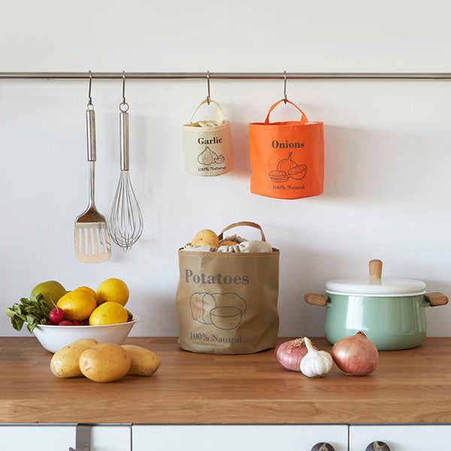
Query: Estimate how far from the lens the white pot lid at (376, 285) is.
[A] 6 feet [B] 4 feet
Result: [A]
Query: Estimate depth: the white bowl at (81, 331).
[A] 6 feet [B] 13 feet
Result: [A]
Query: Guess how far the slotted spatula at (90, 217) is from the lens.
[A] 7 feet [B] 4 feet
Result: [A]
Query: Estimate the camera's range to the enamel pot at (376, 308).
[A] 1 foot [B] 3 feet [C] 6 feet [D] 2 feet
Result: [C]
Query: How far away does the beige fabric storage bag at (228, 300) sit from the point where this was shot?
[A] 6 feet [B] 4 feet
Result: [A]
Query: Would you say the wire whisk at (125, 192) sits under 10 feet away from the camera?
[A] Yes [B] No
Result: [A]
